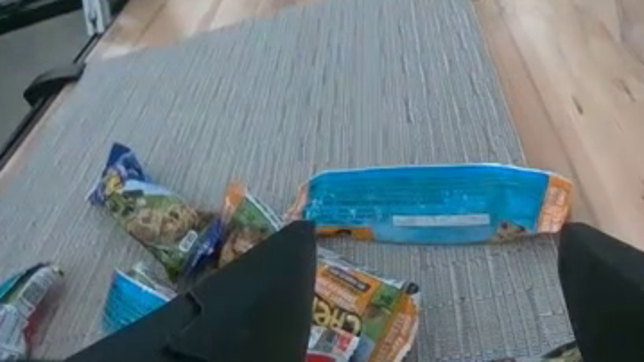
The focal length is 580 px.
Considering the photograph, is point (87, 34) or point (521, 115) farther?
point (87, 34)

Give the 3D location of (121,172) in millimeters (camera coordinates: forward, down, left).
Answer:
(364, -6, 119)

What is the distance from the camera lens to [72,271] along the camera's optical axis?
0.340 meters

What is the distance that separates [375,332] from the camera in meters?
0.218

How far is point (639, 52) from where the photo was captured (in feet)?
1.033

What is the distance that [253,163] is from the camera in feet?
1.192

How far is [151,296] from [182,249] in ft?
0.115

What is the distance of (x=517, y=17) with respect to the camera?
390 millimetres

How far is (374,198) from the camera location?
0.893 ft

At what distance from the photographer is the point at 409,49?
40.4 centimetres

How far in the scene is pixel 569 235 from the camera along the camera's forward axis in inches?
3.92

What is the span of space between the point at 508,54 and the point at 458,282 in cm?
17.9

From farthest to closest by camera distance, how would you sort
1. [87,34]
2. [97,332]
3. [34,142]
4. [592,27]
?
[87,34] → [34,142] → [592,27] → [97,332]

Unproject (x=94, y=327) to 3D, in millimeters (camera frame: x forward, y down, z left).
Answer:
(301, 70, 110)

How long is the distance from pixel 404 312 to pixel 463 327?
2.9 centimetres

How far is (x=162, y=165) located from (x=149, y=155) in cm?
2.1

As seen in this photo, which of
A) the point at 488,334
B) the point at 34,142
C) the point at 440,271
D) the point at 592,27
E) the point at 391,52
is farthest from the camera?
the point at 34,142

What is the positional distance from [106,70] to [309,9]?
204mm

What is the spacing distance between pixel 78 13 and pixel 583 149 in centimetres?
70.6

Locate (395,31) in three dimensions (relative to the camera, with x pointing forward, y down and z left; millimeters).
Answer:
(433, -114, -56)

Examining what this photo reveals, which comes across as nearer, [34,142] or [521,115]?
[521,115]

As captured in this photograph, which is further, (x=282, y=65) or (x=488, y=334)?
(x=282, y=65)

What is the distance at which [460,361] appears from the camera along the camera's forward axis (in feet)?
0.720
